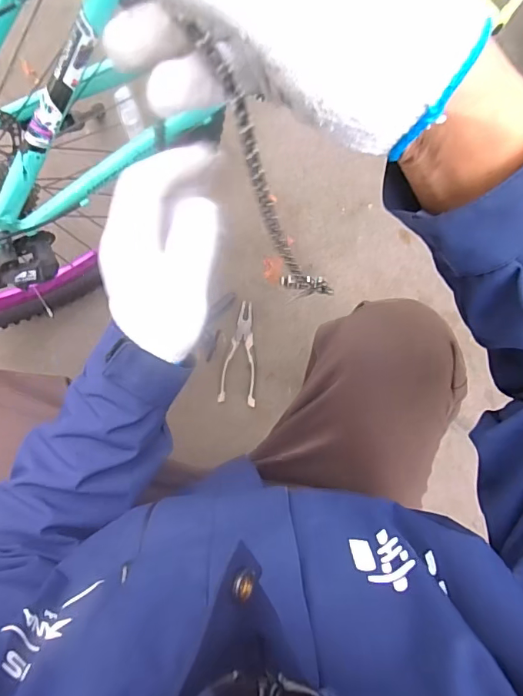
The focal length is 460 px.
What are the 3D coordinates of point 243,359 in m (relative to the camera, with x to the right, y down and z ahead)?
(-0.034, 0.023, 0.881)

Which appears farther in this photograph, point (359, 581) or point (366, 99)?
point (359, 581)

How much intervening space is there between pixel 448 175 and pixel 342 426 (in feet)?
0.95

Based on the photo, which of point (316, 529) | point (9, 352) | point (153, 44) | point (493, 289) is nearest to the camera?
point (153, 44)

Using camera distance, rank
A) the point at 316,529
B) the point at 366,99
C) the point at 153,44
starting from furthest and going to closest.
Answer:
1. the point at 316,529
2. the point at 153,44
3. the point at 366,99

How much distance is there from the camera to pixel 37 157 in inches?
18.41

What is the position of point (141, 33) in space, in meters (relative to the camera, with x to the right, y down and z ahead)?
(-0.052, -0.136, 0.200)

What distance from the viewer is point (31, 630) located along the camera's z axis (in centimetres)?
26.1

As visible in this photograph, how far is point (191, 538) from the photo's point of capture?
286 mm

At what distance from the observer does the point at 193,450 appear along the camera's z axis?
893 mm

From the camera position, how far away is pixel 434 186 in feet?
0.70

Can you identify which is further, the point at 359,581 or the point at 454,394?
the point at 454,394

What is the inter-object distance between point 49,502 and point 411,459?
1.075ft

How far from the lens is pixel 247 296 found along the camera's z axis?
34.33 inches

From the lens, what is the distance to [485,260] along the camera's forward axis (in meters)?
0.22

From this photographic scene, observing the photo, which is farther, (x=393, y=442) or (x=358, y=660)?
(x=393, y=442)

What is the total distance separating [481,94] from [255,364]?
0.73 meters

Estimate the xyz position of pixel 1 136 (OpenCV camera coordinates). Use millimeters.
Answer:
(-310, -253, 553)

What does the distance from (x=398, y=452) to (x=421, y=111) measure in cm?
34.7

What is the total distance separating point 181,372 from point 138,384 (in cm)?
3.3

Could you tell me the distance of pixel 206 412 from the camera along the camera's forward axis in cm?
89.1

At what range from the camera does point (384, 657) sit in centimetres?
20.7

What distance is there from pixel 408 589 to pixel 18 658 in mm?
209
